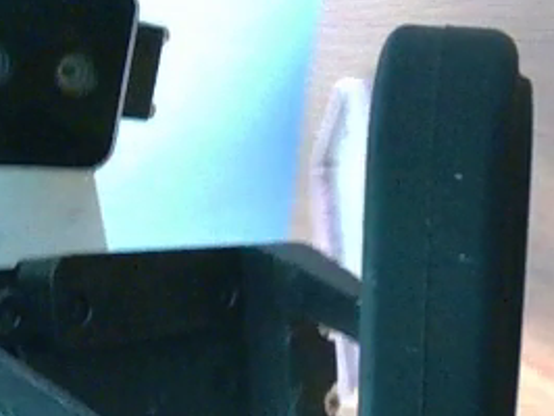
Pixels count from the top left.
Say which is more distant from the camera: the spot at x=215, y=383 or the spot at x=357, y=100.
the spot at x=357, y=100

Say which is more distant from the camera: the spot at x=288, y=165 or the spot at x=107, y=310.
the spot at x=288, y=165

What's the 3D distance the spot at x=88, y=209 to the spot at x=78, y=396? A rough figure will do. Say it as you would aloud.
five centimetres

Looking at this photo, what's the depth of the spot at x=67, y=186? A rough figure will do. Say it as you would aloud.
twenty centimetres

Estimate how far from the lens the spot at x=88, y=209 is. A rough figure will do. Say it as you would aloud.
twenty centimetres

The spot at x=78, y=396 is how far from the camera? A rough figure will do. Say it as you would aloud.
eighteen centimetres

